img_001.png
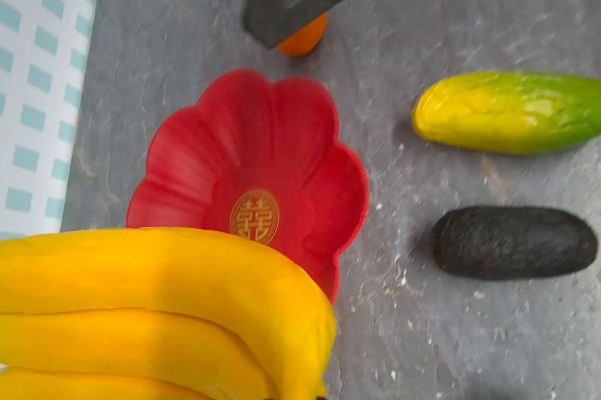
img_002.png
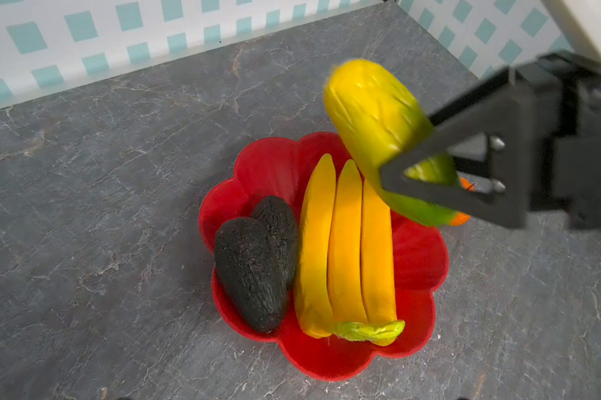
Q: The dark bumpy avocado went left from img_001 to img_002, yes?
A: yes
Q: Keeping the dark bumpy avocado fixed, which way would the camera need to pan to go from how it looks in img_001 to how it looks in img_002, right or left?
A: right
